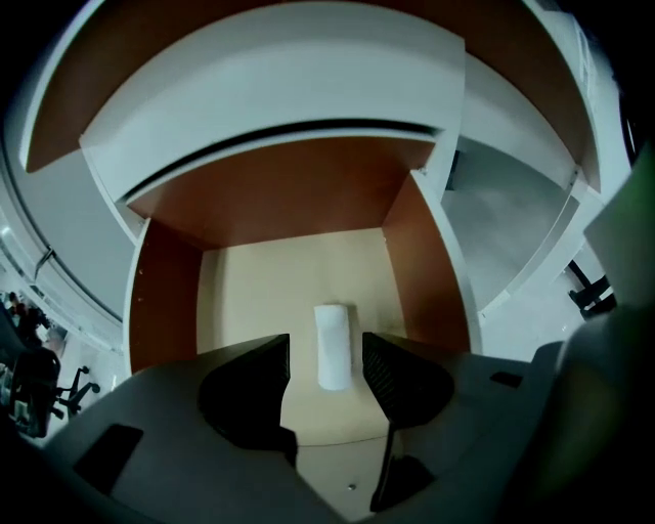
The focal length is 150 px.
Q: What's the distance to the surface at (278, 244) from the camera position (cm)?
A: 21.9
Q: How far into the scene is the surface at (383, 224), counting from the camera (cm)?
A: 20.7
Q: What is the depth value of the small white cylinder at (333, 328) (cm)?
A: 15.1
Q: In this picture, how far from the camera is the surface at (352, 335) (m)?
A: 0.174
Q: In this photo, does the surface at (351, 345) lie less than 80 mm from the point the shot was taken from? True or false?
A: False
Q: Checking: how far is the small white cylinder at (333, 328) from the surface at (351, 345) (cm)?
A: 4.3
